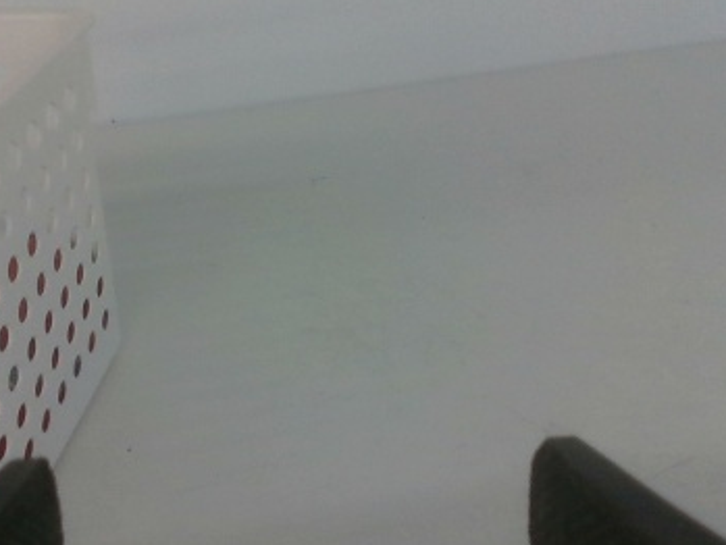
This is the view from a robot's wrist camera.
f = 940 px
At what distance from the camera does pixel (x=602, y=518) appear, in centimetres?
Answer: ~9.9 centimetres
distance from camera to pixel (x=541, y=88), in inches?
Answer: ~25.6 inches
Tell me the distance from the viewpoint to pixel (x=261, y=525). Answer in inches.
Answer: ~12.5 inches
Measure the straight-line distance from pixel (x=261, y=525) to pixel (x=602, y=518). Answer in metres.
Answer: ~0.233 metres
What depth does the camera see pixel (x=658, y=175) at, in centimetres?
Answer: ~51.5 centimetres
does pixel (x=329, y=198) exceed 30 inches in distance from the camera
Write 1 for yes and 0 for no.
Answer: 0
